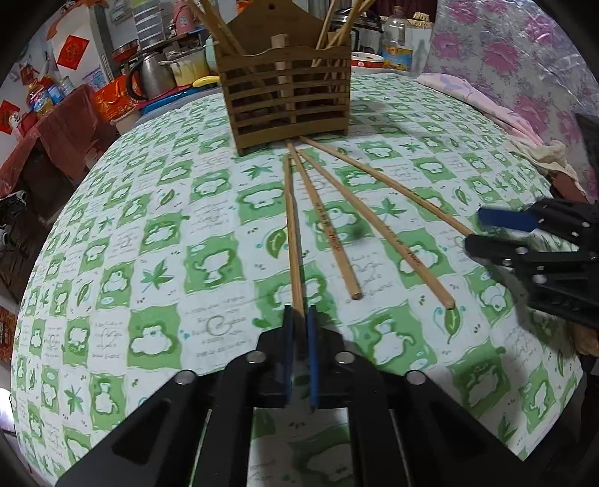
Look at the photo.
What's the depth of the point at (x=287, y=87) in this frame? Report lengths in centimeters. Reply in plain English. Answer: The distance between the lens and the point at (x=287, y=87) is 19.1 centimeters.
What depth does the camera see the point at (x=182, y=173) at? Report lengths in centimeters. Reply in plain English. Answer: Measured from the camera, the point at (x=182, y=173) is 22.2 centimeters away.
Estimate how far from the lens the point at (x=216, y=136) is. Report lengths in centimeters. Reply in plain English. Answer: The z-distance from the camera to the point at (x=216, y=136) is 27.3 centimeters.
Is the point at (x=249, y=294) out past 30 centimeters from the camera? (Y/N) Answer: N
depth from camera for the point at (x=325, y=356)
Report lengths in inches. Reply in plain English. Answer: The camera is separated from the point at (x=325, y=356) by 3.2 inches.
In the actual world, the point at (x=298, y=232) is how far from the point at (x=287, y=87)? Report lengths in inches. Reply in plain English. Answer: A straight line from the point at (x=298, y=232) to the point at (x=287, y=87) would be 6.3 inches long.
